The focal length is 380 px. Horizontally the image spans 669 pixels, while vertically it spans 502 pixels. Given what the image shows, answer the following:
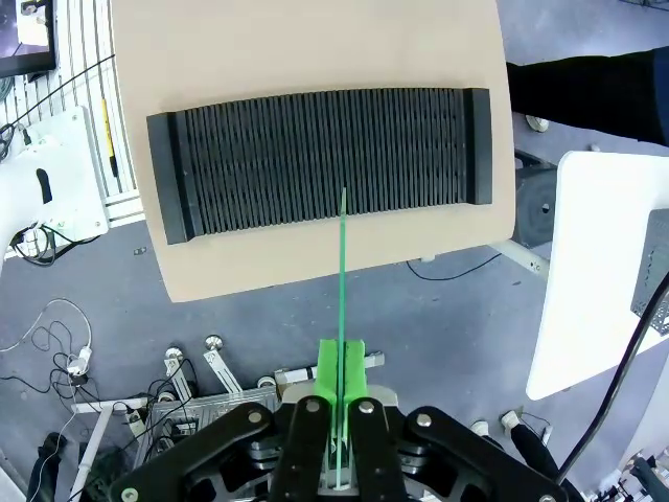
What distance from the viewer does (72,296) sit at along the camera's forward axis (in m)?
1.384

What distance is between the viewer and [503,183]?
59.0cm

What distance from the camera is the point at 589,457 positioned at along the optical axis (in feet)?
9.045

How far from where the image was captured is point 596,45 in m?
1.381

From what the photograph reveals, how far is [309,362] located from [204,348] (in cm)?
48.5

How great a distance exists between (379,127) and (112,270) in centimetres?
135.1

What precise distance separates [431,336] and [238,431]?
5.805 ft

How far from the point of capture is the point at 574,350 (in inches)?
31.03

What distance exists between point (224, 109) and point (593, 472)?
4.653 metres

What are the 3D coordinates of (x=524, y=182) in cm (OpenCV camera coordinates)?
(63.1, -26.3, 111.7)

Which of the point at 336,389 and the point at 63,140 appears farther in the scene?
the point at 63,140

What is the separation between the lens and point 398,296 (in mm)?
1655

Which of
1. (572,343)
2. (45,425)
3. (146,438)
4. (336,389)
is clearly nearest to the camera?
(336,389)

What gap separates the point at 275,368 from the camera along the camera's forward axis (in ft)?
5.458

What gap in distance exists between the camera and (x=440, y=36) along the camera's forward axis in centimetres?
48.8

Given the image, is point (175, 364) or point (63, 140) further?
point (175, 364)

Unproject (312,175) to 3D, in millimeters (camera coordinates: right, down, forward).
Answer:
(-31, -120, 511)
